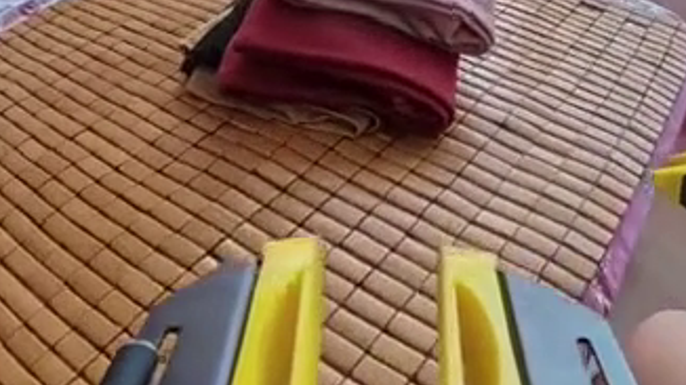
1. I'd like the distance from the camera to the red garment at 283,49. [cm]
73.4 cm.
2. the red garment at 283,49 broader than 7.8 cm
Yes.
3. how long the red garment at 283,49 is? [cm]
30.9 cm.
